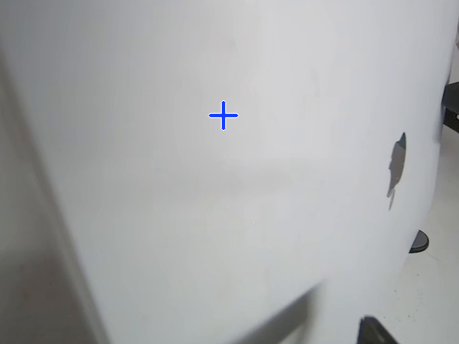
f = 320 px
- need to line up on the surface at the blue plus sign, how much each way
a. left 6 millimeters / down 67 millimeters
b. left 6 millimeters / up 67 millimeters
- b
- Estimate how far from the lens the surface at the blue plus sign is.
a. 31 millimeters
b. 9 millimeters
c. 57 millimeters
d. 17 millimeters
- c
